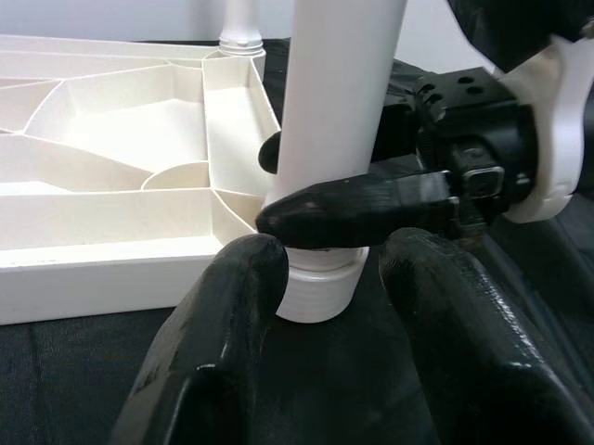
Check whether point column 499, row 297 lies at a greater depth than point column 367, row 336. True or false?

False

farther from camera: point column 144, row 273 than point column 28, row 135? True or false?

False

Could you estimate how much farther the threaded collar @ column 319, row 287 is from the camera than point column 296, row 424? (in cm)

2.2 cm

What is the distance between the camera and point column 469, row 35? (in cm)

12.8 cm

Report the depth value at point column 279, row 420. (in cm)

14.7 cm

